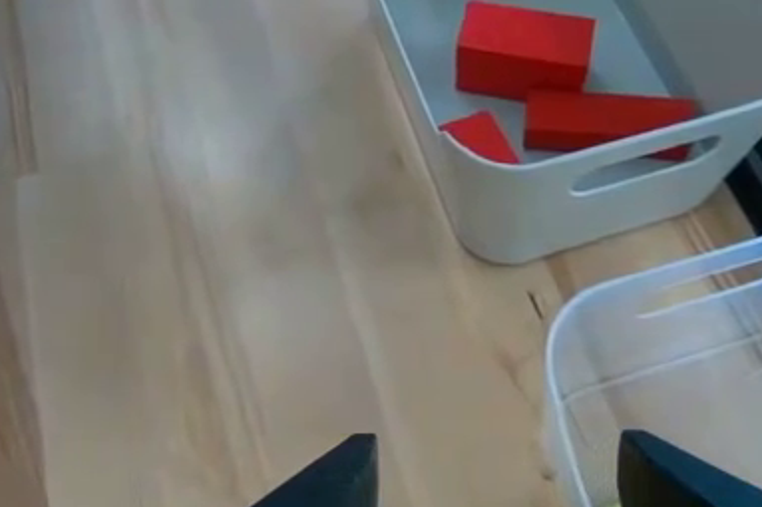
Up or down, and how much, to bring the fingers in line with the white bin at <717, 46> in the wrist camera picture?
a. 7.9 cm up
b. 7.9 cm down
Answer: a
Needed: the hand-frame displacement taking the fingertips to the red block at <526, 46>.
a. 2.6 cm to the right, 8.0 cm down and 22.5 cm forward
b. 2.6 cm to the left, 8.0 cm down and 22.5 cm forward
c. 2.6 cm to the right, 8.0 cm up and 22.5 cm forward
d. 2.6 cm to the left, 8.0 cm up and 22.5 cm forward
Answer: c
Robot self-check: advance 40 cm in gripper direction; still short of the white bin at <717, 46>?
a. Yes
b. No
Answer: b
